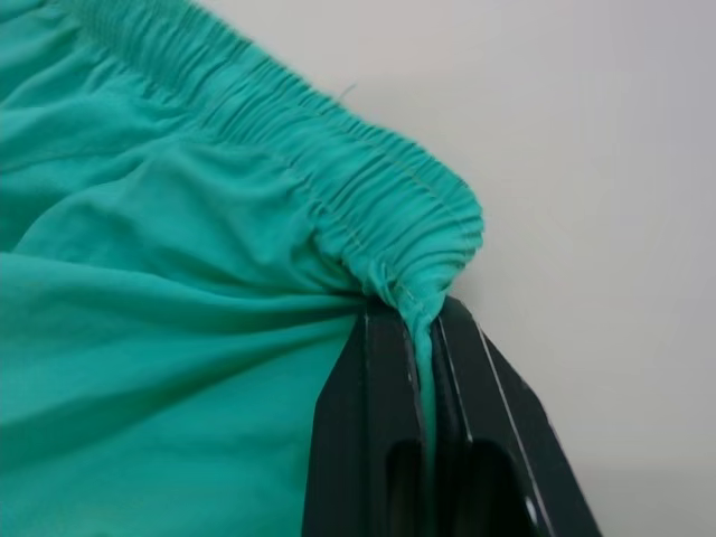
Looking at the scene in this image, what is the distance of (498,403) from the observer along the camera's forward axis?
6.1cm

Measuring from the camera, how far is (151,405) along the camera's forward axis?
95 millimetres

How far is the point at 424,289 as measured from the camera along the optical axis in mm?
75

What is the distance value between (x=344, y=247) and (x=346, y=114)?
34 millimetres

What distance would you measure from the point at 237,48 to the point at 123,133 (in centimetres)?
3.7

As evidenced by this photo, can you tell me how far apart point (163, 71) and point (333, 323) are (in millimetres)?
83

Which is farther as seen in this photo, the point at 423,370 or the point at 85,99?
the point at 85,99

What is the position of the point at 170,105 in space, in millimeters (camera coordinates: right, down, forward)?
(-49, -42, 114)

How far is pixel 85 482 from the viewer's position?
93 millimetres

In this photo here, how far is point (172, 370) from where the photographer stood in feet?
0.31

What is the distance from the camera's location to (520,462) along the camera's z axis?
0.180ft

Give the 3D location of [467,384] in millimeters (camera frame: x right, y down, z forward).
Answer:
(15, 17, 63)

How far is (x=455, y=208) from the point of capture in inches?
3.32

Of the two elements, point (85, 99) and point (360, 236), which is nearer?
point (360, 236)

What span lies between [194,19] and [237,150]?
0.04m

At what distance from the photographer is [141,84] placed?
0.12m

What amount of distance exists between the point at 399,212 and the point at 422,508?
0.165 ft

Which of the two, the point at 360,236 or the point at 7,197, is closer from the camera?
the point at 360,236

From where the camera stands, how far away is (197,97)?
11.2cm

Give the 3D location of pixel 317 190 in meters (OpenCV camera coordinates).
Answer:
(-0.009, -0.016, 0.093)
